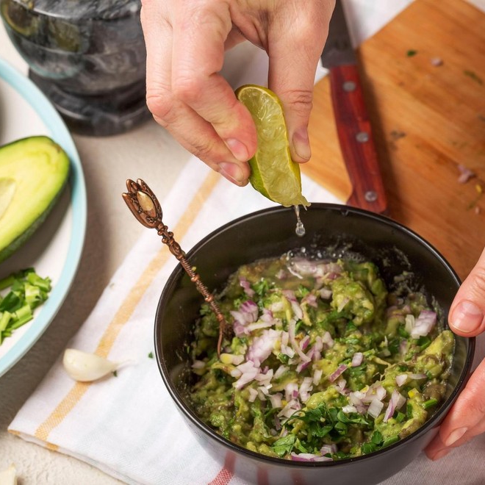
1. Could you work out the distance between the garlic clove located at <87, 365> and the mashed avocado located at <320, 359>?
5.0 inches.
2. Could you work out the distance between the decorative metal spoon located at <153, 221> and the lime wedge located at <272, 148>?
2.5 inches.
3. Could you work out the distance between pixel <263, 8> and pixel <76, 222>?
7.1 inches.
4. Could you work out the distance between pixel <394, 67> and pixel <94, 353>?
9.9 inches.
5. What's the distance from my viewpoint to the decorative metal spoon?
22.0 inches.
6. The mashed avocado located at <320, 359> is how far from the camera?
22.7 inches.
